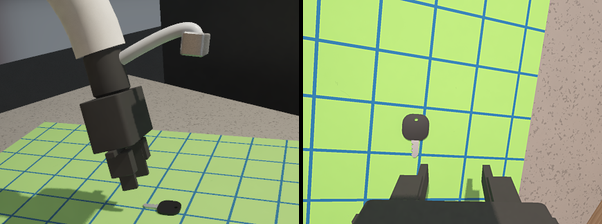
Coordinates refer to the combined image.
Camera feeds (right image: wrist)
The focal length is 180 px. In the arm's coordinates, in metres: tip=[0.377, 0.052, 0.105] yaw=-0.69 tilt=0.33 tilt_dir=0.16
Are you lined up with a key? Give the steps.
Key: at (415, 130)
Where the gripper would land: (444, 150)
Offset right in the image ~ -0.031 m
Offset up in the image ~ 0.025 m
Image right, in the arm's axes = (cos(yaw), sin(yaw)) = (cos(-0.69), sin(-0.69)) = (0.771, -0.637)
Image up, in the arm's axes = (-sin(yaw), cos(yaw)) = (0.637, 0.771)
Move = offset right * image right + offset up * image up = -0.031 * (0.771, -0.637) + 0.025 * (0.637, 0.771) = (-0.008, 0.039) m
New position = tip + move = (0.377, 0.052) + (-0.008, 0.039) = (0.369, 0.091) m
Length of the move = sqrt((-0.008)**2 + 0.039**2) = 0.040 m
Lined up (within 0.02 m)? 0.040 >= 0.02, so no
